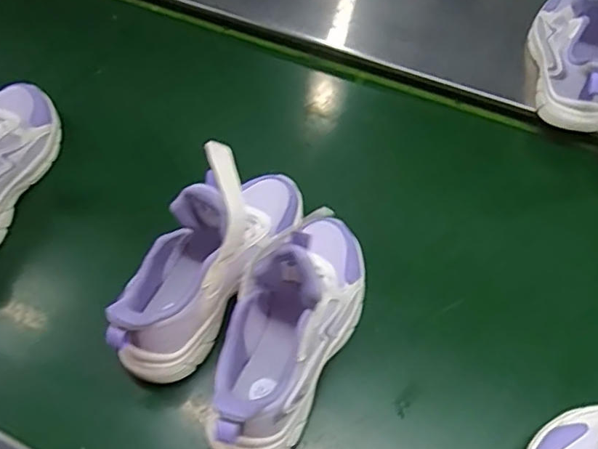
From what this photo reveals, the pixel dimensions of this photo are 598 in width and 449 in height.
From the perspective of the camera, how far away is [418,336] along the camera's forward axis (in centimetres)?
55.5

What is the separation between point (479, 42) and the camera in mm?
772

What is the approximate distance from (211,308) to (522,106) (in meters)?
0.459

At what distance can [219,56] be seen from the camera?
30.87 inches

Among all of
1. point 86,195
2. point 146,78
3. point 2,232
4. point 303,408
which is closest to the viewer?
point 303,408

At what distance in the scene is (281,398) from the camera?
44.0 cm

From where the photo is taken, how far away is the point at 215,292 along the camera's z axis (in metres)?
0.507

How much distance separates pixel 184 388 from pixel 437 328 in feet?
0.810

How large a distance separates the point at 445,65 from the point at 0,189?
22.86 inches

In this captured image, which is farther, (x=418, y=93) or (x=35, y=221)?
(x=418, y=93)

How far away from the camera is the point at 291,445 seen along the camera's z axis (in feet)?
1.578

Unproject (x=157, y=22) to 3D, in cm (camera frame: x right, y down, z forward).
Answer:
(-20.7, -29.4, 82.8)

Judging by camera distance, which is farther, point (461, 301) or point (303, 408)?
point (461, 301)

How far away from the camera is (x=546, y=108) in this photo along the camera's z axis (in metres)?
0.653

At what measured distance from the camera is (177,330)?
0.488 metres

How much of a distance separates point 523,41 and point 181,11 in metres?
0.476

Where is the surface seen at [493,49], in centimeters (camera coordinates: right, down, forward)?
(26.6, -24.1, 77.0)

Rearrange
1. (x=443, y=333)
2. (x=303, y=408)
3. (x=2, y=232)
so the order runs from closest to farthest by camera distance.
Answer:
(x=303, y=408), (x=443, y=333), (x=2, y=232)

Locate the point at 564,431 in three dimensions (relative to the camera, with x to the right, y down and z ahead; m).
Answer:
(0.216, 0.168, 0.461)

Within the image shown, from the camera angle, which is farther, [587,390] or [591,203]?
[591,203]

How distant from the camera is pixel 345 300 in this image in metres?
0.521

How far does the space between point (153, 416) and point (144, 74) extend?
461 mm

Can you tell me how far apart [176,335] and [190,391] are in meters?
0.063
